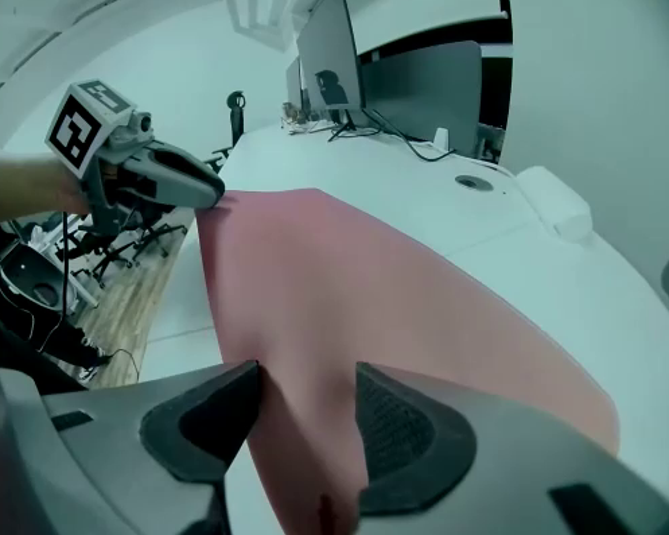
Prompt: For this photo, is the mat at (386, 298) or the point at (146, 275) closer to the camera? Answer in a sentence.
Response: Between the mat at (386, 298) and the point at (146, 275), the lens is nearest to the mat at (386, 298).

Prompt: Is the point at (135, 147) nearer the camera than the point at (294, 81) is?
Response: Yes

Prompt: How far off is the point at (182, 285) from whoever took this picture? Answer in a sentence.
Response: The distance between the lens and the point at (182, 285) is 0.190 m.

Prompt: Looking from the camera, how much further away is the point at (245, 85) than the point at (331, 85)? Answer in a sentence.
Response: Behind the point at (331, 85), at a greater camera distance, sits the point at (245, 85), by 1.250 m.

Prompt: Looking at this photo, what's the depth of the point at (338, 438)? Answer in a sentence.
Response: Looking through the camera, the point at (338, 438) is about 0.089 m away.

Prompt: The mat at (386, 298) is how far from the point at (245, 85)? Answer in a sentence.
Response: The estimated distance from the mat at (386, 298) to the point at (245, 85) is 3.008 m.

